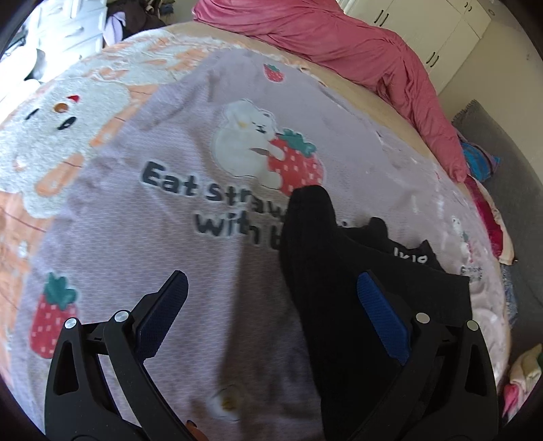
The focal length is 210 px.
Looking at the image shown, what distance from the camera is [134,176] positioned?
6.02 inches

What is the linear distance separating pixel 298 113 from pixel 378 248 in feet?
0.811

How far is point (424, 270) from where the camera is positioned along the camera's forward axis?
209 mm

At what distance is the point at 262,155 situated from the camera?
0.231 metres

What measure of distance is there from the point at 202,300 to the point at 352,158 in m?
0.299

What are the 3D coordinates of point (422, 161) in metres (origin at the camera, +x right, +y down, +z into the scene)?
(0.471, -0.170, 0.512)

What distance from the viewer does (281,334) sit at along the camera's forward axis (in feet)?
0.476

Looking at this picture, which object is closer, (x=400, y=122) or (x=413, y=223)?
(x=413, y=223)

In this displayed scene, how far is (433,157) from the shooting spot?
0.712 metres

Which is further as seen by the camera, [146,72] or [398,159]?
[398,159]

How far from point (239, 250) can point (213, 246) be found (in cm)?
2.1

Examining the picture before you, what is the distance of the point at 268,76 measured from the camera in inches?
14.17

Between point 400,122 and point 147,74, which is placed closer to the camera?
point 147,74

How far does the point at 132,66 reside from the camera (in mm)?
260

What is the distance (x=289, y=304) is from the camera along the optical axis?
162 millimetres

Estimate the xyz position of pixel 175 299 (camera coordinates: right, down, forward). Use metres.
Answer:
(-0.048, 0.042, 0.091)

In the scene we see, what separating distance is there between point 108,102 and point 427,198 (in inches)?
25.11
